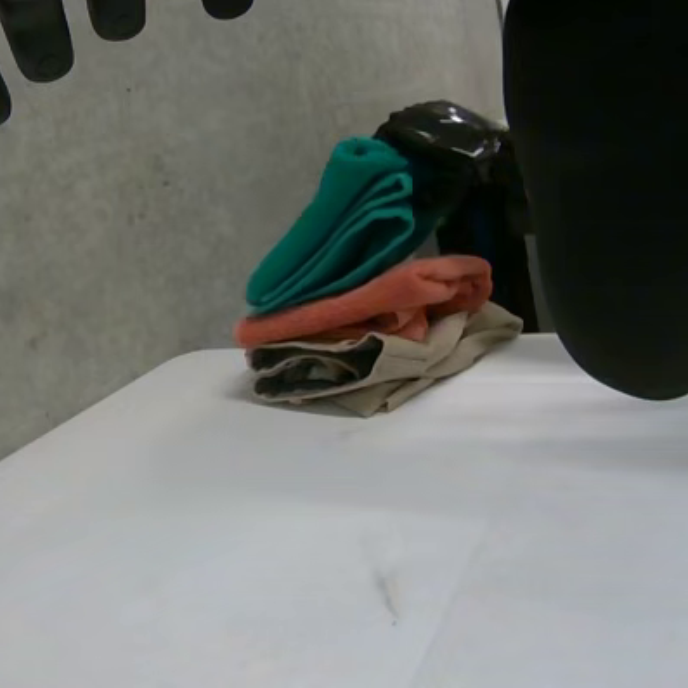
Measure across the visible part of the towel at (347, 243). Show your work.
Real size ≈ 15.7 cm
Edges: (310, 301), (403, 158)
Size in pixels = √((403 − 310)² + (301 − 158)²) = 171 px
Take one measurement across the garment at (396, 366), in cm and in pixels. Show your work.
Real size ≈ 23.8 cm
Edges: (256, 393), (491, 348)
Size in pixels = √((491 − 256)² + (393 − 348)²) = 239 px
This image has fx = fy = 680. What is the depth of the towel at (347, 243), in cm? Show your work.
Depth = focal length × real size / size in pixels = 680 × 15.7 / 171 = 62.4 cm
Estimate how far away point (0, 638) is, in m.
0.430
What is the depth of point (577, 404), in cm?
53.3
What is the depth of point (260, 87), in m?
1.239
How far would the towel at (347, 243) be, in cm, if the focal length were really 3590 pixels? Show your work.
Depth = focal length × real size / size in pixels = 3590 × 15.7 / 171 = 329.6 cm
